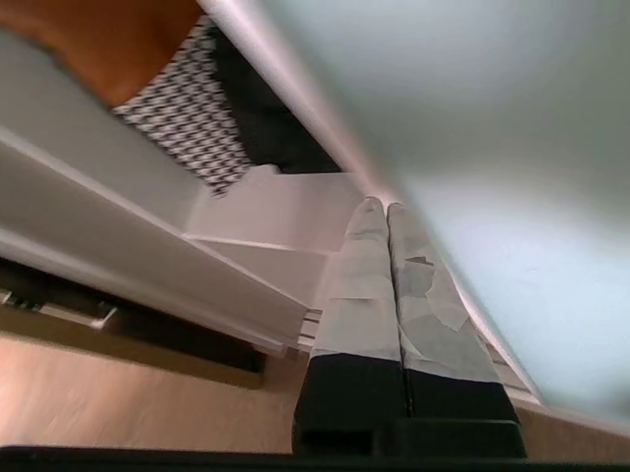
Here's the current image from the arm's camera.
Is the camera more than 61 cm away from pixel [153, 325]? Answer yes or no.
yes
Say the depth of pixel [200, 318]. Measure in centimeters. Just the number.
88.7
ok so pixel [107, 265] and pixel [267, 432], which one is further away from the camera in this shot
pixel [267, 432]
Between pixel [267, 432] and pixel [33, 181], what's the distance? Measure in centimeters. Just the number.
88.4
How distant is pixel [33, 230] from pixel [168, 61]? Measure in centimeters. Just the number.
30.7
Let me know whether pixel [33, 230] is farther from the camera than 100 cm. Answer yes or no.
no
